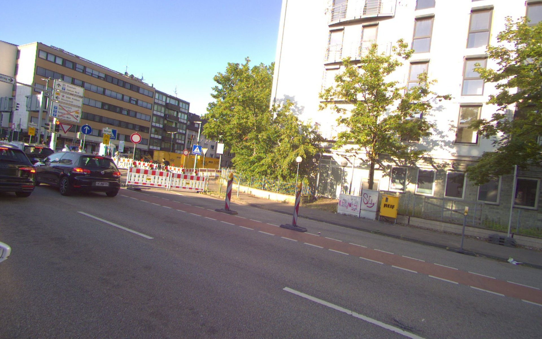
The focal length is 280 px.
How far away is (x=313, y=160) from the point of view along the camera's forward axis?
20.9 m

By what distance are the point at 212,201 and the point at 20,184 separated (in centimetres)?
776

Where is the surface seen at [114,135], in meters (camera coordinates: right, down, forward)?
(-12.04, -3.03, 21.30)

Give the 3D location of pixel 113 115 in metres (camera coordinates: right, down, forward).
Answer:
(-34.46, -12.73, 60.31)

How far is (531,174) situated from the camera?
49.5ft

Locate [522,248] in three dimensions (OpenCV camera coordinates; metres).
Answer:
(9.46, 2.60, 10.52)

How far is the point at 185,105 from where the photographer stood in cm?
7789

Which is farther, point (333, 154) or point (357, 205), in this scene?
point (333, 154)

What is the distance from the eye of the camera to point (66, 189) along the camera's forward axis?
917 cm

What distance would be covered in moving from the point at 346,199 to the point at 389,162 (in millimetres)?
6314

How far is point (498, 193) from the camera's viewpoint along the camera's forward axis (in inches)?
620

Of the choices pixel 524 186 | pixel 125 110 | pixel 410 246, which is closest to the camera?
pixel 410 246

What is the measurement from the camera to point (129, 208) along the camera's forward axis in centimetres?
864

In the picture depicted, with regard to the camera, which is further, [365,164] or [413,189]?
[365,164]

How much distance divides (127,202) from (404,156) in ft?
45.6

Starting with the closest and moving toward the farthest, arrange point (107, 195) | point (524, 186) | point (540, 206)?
point (107, 195) → point (540, 206) → point (524, 186)

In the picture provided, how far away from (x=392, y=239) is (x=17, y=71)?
6953 cm

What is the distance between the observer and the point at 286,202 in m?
16.5

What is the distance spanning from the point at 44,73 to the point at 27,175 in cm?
5657

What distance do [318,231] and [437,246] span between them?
4284 millimetres

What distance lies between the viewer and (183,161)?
4703 centimetres

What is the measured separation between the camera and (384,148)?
568 inches

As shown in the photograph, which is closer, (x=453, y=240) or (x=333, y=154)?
(x=453, y=240)
